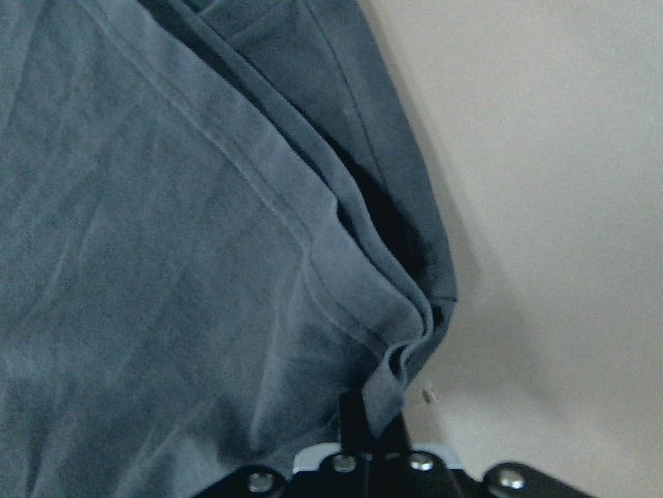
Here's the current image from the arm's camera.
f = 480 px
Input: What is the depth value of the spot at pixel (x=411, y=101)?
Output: ~168 mm
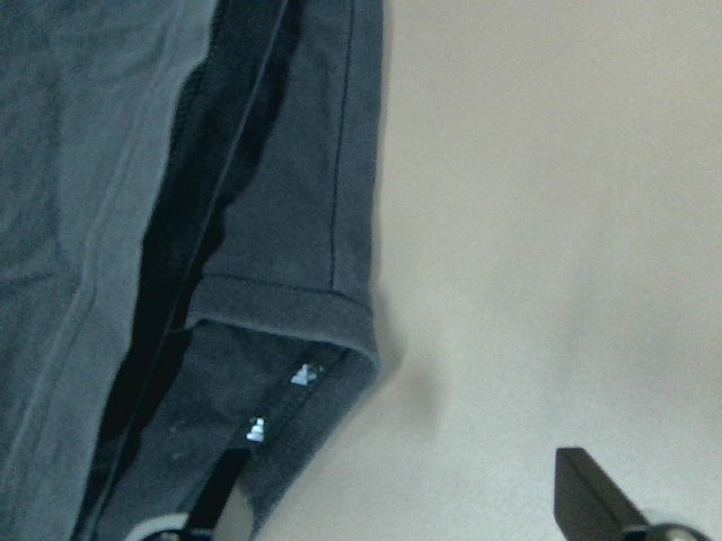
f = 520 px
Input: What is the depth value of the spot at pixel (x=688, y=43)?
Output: ~233 mm
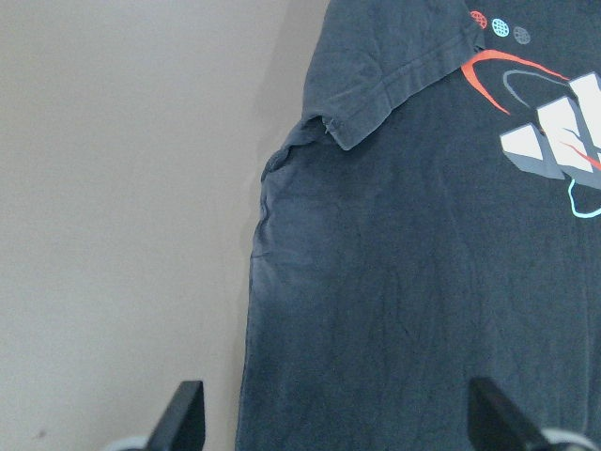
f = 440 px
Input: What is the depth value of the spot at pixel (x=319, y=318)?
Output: ~281 mm
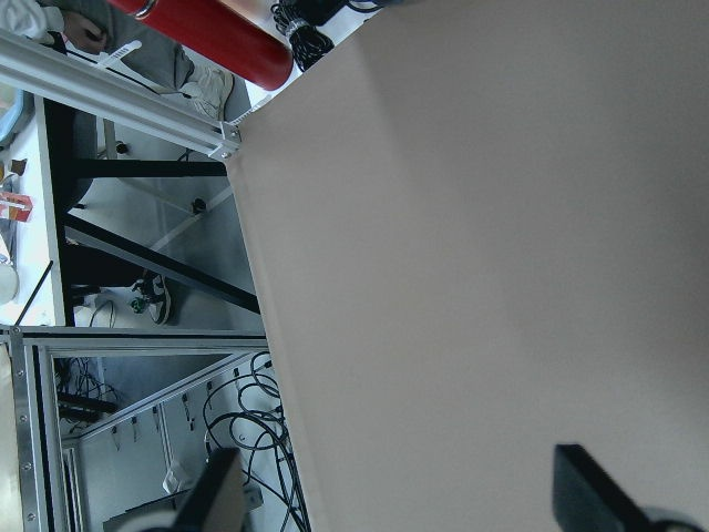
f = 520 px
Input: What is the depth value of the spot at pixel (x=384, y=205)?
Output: ~475 mm
